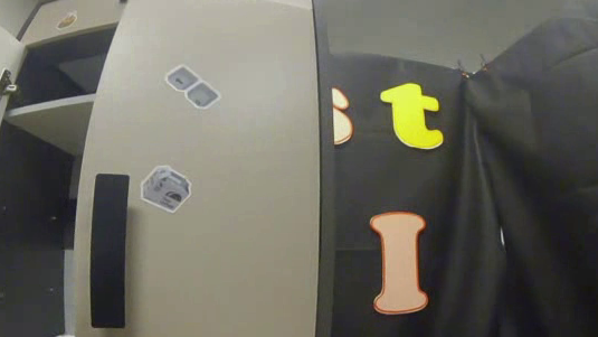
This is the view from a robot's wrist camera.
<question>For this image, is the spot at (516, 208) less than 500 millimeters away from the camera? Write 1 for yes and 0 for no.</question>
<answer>0</answer>
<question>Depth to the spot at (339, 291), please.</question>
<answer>915 millimeters</answer>
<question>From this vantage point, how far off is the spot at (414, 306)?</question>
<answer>918 millimeters</answer>
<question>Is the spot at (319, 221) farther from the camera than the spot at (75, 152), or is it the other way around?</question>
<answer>the spot at (75, 152)</answer>
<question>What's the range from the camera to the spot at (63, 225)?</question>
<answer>606 millimeters</answer>
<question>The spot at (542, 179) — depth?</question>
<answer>821 millimeters</answer>
